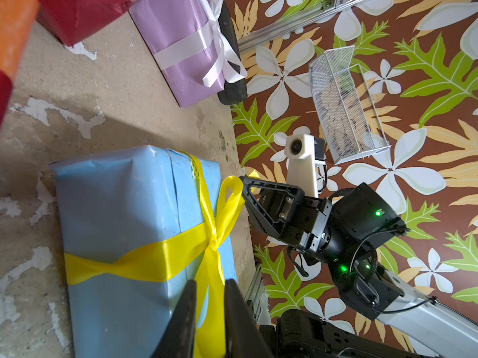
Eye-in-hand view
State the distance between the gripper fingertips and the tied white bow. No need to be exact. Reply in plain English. The tied white bow lies roughly 273 millimetres from the fingertips.
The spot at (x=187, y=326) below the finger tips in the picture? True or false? True.
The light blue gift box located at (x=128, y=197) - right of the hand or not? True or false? false
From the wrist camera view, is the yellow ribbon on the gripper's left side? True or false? true
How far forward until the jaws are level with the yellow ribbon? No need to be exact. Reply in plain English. The axial distance from the jaws to the yellow ribbon is 15 millimetres.
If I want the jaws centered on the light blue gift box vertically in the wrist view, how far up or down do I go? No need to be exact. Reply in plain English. To bring the jaws onto the light blue gift box vertically in the wrist view, the gripper should travel 29 millimetres up.
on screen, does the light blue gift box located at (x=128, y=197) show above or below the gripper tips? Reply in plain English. The light blue gift box located at (x=128, y=197) appears above the gripper tips in the picture.
